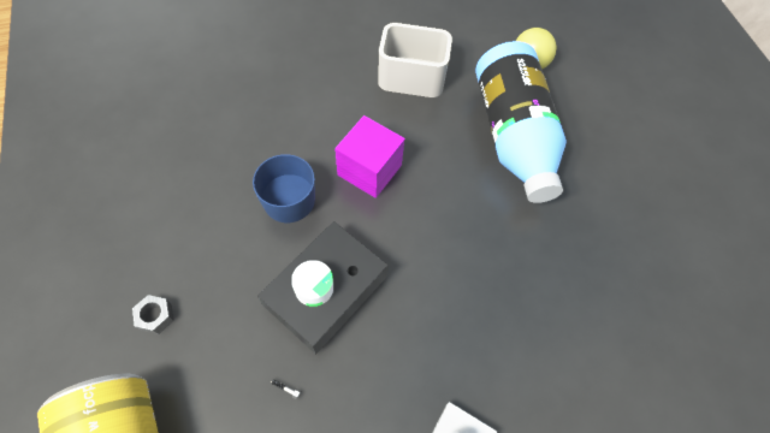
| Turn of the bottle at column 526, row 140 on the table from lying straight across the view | 83 deg |
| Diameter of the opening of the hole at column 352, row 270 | 9 millimetres |
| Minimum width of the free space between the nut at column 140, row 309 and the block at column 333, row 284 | 71 millimetres |
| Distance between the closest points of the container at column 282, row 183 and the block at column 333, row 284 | 29 millimetres |
